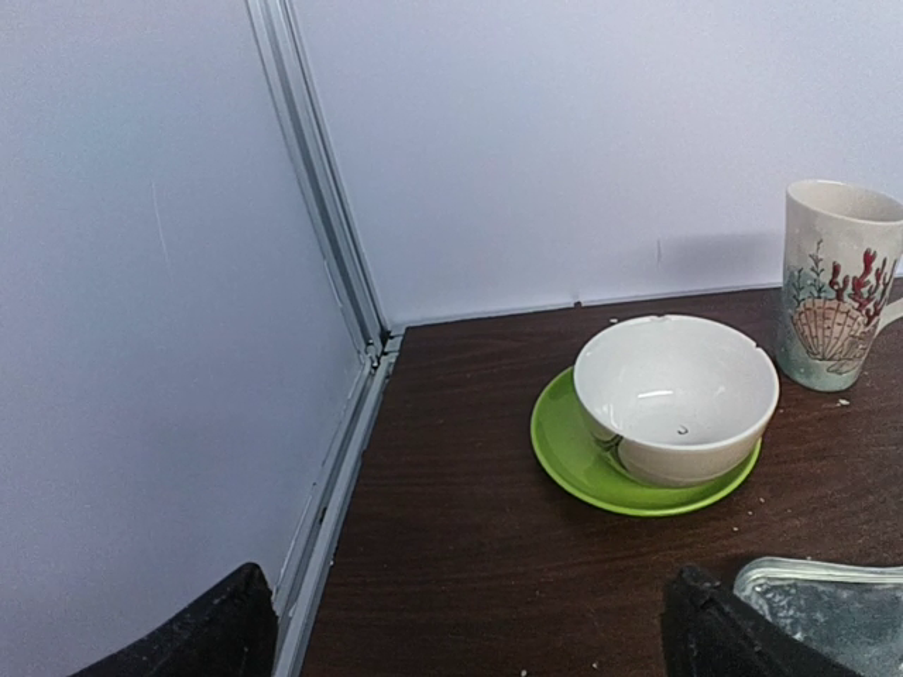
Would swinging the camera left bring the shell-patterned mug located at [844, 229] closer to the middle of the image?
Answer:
no
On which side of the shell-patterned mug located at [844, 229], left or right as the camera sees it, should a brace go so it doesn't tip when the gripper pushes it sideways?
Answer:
right
